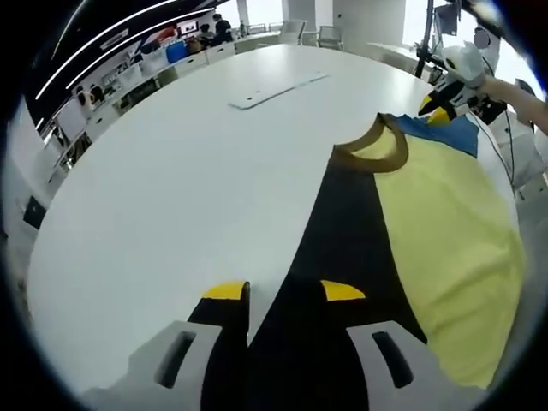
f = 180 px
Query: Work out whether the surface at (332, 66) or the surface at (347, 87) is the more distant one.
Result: surface at (332, 66)
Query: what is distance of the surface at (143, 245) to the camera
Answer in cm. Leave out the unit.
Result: 14.8
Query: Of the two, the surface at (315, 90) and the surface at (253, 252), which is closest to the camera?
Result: surface at (253, 252)
